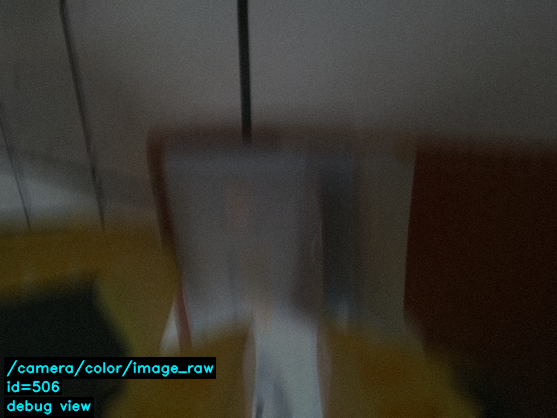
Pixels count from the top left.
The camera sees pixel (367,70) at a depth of 8.5 centimeters.
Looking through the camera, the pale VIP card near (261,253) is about 10.5 centimeters away.
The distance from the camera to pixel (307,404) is 11.4 centimeters.
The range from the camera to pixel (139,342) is 10.2 centimeters.
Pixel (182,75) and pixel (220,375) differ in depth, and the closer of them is pixel (220,375).
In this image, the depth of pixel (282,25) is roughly 9.4 centimeters.
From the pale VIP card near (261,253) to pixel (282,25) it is 6.5 centimeters.
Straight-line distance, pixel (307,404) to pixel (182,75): 12.0 centimeters.
